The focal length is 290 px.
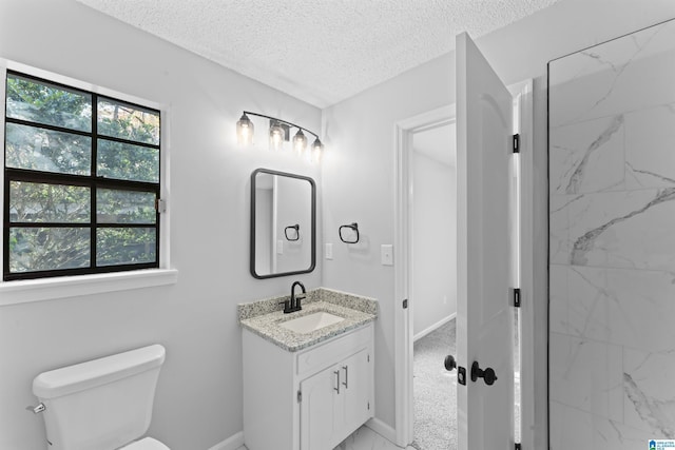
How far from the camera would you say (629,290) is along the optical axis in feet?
3.66

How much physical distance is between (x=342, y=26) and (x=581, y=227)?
144 centimetres

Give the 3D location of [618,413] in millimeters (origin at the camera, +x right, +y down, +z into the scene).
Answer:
(1115, 749, 1133)

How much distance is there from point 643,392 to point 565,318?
32cm

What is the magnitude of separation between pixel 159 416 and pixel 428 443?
159 cm

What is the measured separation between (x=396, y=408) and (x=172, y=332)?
1.43m

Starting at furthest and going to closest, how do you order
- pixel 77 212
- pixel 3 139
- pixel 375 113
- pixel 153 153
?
pixel 375 113 → pixel 153 153 → pixel 77 212 → pixel 3 139

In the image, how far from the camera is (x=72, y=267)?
52.6 inches

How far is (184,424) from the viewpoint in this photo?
1.57m

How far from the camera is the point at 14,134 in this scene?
122cm

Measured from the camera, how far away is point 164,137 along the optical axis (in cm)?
158

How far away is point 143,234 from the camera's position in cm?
156

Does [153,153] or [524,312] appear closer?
[524,312]

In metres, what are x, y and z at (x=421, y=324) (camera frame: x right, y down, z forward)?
(1.06, 1.25, 3.61)

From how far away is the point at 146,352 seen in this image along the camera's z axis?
4.51 feet

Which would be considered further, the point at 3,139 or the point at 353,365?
the point at 353,365

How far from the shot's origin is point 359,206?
2061 millimetres

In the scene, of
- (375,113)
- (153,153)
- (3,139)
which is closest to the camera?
(3,139)

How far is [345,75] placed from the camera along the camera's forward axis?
1862 mm

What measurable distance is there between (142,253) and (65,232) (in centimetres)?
33

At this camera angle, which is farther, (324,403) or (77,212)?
(324,403)

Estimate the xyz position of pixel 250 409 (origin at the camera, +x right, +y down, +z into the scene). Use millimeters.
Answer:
(-528, 1119, 1731)

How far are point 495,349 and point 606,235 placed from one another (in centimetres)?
65
